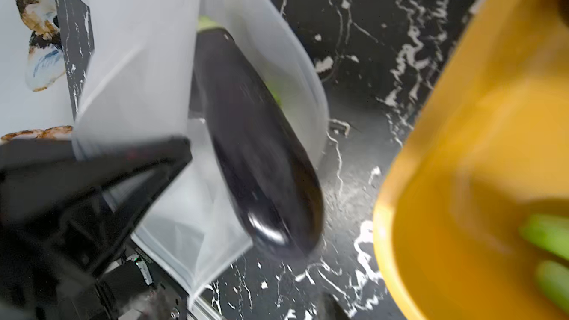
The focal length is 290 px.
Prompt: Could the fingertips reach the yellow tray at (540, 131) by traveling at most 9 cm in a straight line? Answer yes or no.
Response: No

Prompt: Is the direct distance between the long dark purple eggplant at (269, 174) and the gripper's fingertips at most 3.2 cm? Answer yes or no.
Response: No

